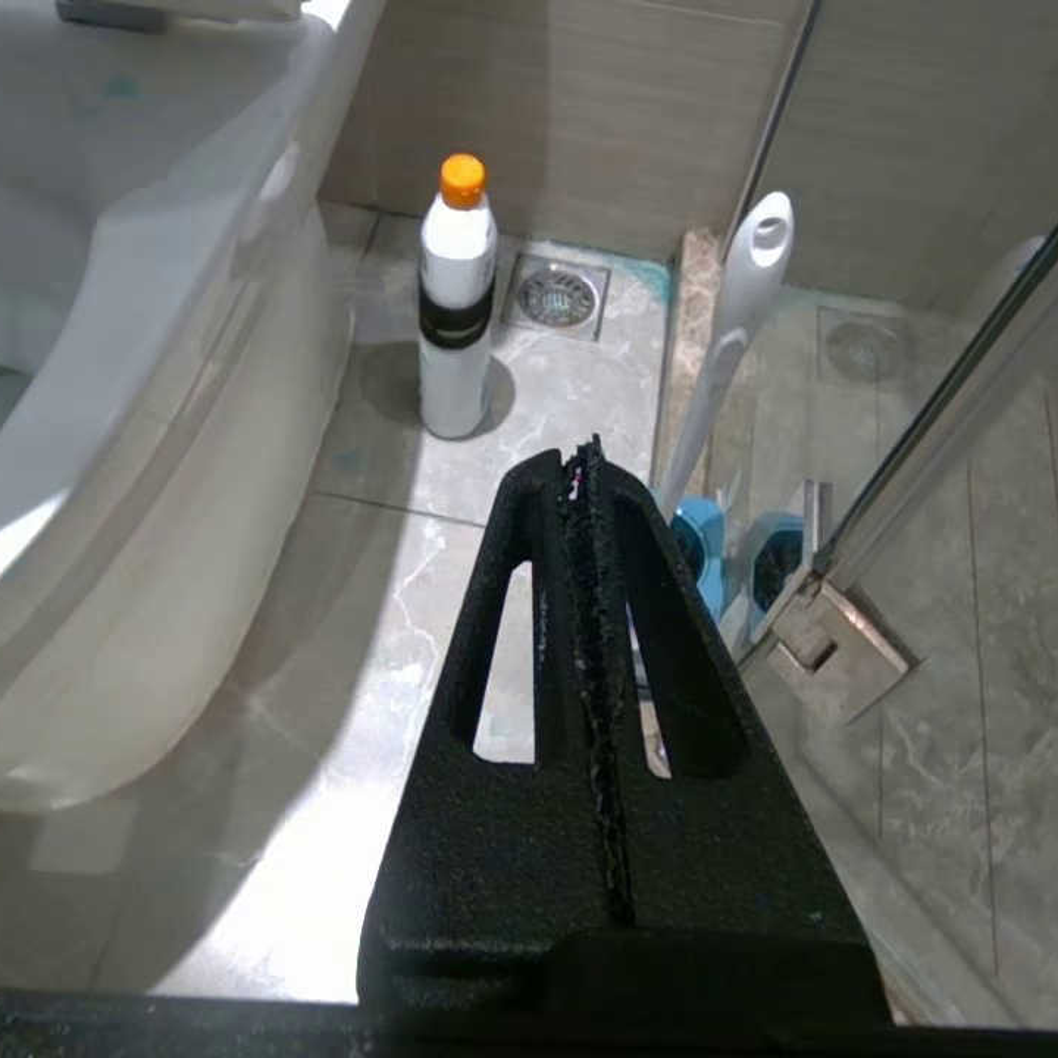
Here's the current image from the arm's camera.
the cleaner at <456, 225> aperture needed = 57 mm.
